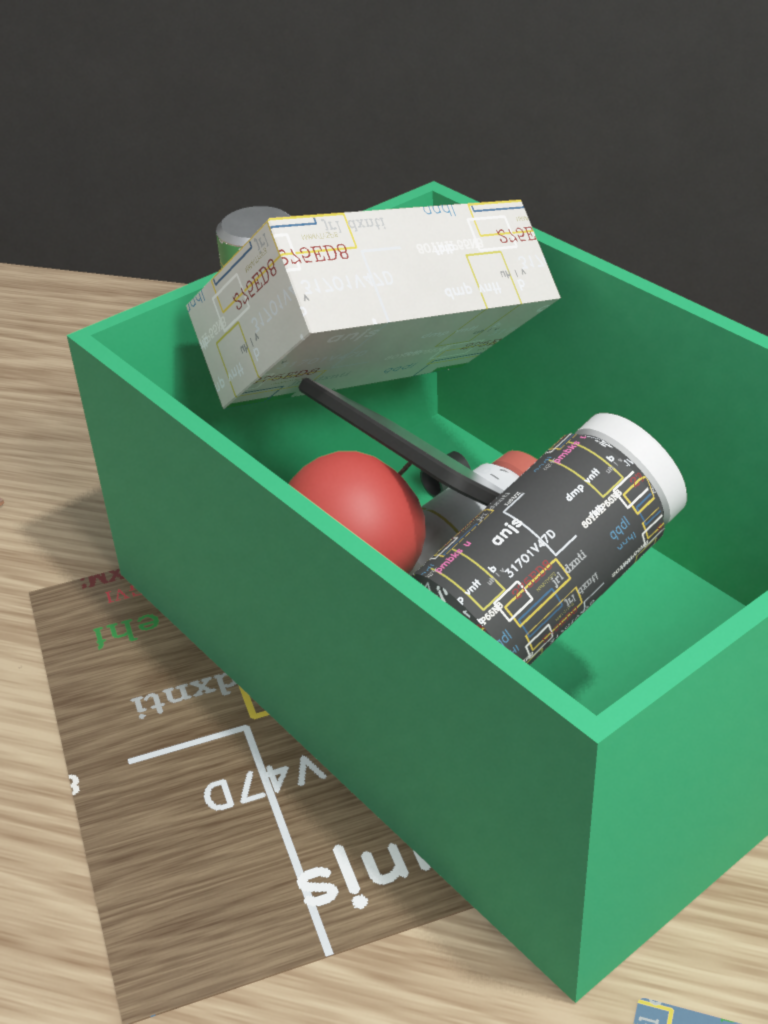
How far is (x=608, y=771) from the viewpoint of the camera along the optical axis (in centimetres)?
48.7

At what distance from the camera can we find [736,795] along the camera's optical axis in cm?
58.6

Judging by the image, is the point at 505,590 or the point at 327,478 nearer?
the point at 505,590

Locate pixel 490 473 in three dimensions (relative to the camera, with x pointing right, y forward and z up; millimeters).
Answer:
(57, 709, 21)

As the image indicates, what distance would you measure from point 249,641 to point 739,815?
0.26 m

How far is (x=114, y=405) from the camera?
0.69m

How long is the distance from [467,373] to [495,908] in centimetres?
38.5

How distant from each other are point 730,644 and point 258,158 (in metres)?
0.85

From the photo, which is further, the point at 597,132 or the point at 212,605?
the point at 597,132

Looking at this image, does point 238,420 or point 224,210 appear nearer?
point 238,420

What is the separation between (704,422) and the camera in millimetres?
720

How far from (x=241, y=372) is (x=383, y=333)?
7.6 centimetres

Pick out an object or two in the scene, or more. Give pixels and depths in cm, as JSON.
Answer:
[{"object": "phone", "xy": [404, 444], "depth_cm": 62.7}]

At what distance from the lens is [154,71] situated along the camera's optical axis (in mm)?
1198

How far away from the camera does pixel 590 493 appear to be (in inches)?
22.70

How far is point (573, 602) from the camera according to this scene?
57.6 centimetres

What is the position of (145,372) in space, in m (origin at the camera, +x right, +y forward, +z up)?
(-0.132, 0.737, 0.077)

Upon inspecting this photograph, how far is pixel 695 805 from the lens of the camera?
560 mm
